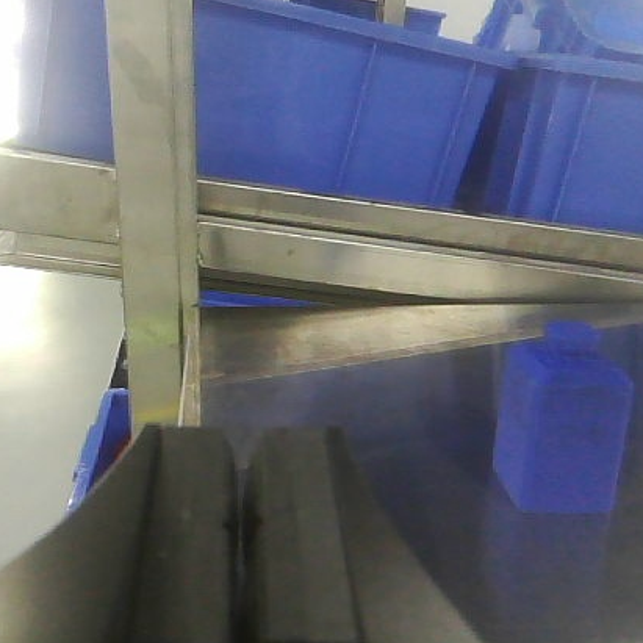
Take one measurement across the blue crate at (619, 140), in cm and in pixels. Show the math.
True span ≈ 14.8 cm
Edge pixels: (608, 229), (629, 65)
Span in the image = √((629 - 608)² + (229 - 65)²) = 165 px
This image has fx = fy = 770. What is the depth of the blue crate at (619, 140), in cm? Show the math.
Distance from the camera = focal length × true span / span in the image = 770 × 14.8 / 165 = 69.1 cm
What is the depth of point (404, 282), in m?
0.664
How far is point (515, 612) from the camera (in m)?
0.307
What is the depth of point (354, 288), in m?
0.662
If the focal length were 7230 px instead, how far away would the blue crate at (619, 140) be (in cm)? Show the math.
Distance from the camera = focal length × true span / span in the image = 7230 × 14.8 / 165 = 648.5 cm
